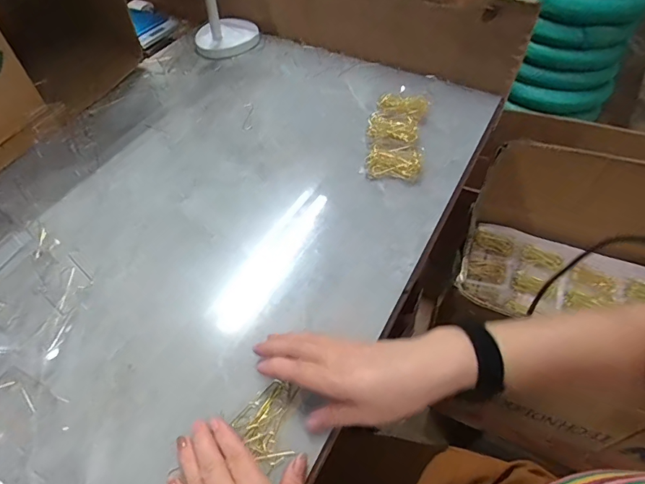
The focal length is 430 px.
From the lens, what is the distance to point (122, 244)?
518 millimetres

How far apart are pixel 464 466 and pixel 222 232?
0.410 meters

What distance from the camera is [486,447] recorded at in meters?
0.895

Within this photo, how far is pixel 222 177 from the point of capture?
0.587m

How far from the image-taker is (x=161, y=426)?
0.375 metres

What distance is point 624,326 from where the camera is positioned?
0.347 meters

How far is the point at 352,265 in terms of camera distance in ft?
1.617

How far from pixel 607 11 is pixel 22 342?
170.1 cm

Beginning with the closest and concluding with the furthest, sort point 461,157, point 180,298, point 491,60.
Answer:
point 180,298 → point 461,157 → point 491,60

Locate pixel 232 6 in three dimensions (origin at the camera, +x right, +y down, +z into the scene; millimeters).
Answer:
(-190, -495, 899)

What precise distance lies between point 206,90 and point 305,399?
56.7cm

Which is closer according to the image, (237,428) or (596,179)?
(237,428)

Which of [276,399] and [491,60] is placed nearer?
[276,399]

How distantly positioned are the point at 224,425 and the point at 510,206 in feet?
2.230

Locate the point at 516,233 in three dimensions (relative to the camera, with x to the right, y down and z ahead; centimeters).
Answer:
(38.8, -1.7, 85.9)

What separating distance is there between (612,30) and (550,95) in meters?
0.267

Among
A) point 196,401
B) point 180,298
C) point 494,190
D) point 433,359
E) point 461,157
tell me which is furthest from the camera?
point 494,190

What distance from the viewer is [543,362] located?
0.351m

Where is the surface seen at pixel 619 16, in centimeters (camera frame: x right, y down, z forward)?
(92.2, -69.9, 134.3)

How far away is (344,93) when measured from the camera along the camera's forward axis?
2.372 feet

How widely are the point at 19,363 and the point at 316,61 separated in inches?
25.61

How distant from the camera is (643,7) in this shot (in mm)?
1351

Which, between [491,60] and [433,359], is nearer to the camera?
[433,359]
